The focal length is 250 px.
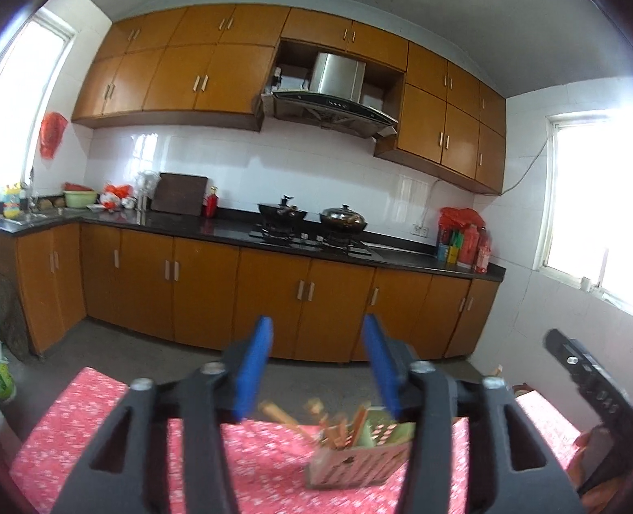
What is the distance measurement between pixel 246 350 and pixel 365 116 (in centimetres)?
157.1

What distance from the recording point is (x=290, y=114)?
1.533 m

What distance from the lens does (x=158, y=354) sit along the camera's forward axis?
122.5 cm

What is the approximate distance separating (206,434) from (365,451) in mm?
257

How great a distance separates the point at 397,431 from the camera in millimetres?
267

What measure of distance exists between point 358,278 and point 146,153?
1.875 meters

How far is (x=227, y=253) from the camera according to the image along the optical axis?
1.265m

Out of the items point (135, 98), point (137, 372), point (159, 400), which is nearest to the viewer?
point (159, 400)

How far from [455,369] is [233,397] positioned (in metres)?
2.151

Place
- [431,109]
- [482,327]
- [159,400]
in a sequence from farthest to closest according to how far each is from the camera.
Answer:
1. [482,327]
2. [431,109]
3. [159,400]

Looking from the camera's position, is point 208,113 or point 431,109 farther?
point 431,109

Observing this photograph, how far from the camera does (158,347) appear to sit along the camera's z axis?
1.283 meters

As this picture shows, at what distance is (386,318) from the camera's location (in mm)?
1517

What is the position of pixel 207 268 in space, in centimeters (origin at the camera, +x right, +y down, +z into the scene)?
(-59.1, 5.9, 126.3)

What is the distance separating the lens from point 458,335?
5.499 feet

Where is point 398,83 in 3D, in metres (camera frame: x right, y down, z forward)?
(0.607, -1.299, 1.461)

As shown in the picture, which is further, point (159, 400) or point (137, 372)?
point (137, 372)

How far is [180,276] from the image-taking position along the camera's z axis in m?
1.245

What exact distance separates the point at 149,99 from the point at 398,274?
2.007m

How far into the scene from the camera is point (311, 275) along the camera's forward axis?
4.497 feet

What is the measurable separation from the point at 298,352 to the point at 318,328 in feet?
0.680

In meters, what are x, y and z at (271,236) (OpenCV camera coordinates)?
(-0.257, -0.117, 1.428)

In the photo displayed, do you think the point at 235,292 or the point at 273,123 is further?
the point at 273,123
